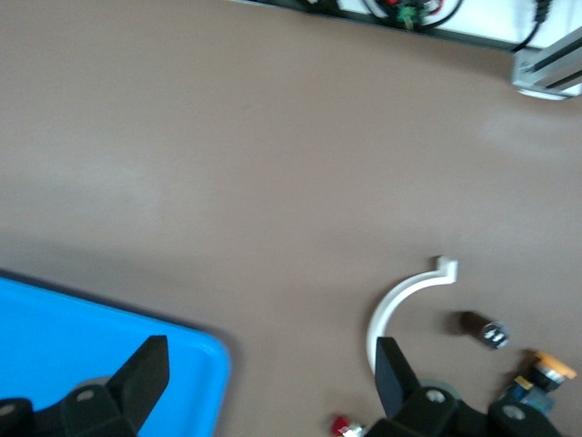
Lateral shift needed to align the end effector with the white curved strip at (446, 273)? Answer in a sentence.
With respect to the gripper tips, the lateral displacement of the white curved strip at (446, 273) is 0.179 m right.
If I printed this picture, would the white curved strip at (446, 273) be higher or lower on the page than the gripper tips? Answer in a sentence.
The white curved strip at (446, 273) is higher in the picture.
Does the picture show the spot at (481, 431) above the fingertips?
No.
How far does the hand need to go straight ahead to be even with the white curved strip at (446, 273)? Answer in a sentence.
Measured along the approach axis, the fingertips are short of the white curved strip at (446, 273) by 0.227 m.
